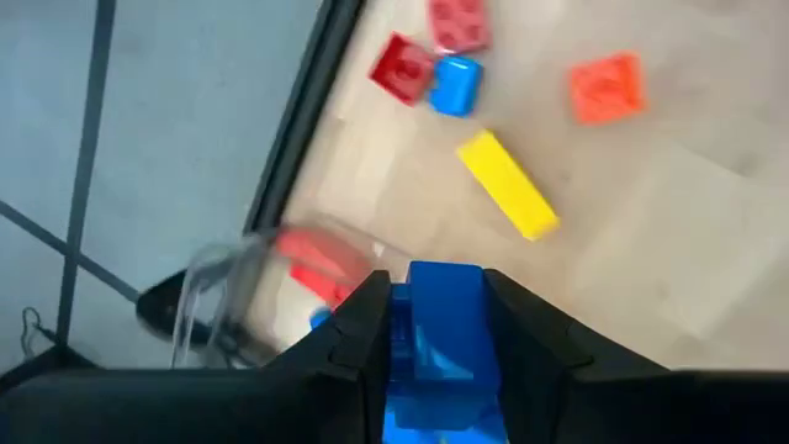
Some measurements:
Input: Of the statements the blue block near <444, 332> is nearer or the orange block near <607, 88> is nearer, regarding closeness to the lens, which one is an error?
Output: the orange block is nearer
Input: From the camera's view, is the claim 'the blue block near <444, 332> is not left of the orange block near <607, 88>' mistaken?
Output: yes
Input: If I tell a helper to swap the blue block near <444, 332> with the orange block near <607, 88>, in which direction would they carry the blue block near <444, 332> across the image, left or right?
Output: right
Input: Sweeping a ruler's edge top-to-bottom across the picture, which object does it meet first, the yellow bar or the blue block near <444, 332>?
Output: the yellow bar
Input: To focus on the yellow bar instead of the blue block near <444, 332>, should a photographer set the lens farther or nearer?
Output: farther
